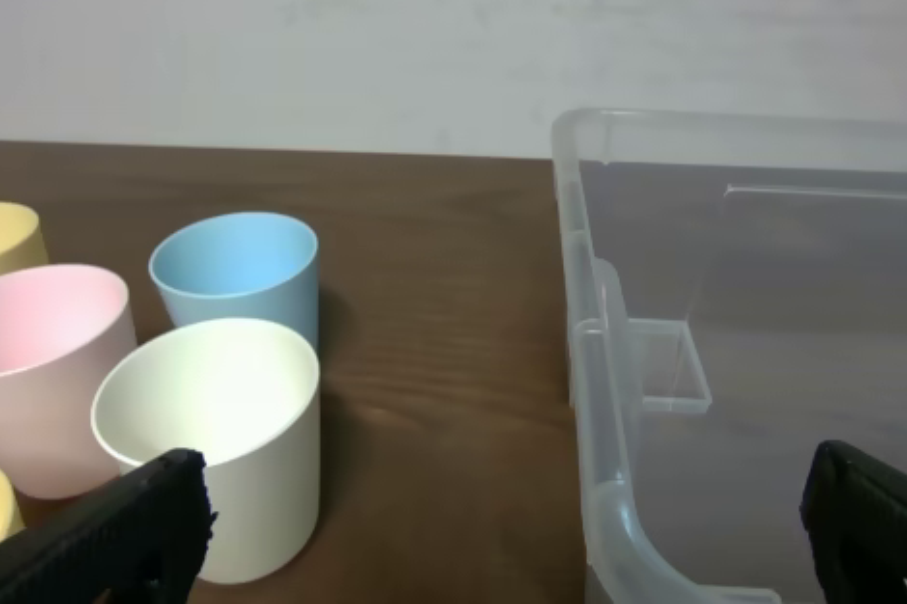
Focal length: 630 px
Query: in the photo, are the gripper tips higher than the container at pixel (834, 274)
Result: no
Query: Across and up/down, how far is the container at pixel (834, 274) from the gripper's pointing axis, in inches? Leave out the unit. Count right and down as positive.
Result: [7.9, 3.9]
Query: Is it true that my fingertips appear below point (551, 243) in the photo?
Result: yes
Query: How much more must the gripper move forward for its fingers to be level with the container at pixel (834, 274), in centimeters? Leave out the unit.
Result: 25.6
